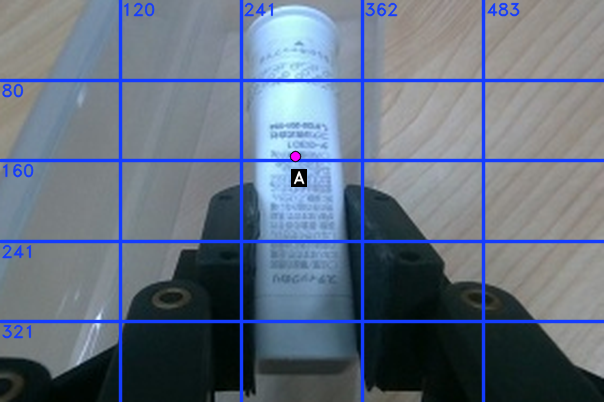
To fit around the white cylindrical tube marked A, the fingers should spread 1.9 centimetres.
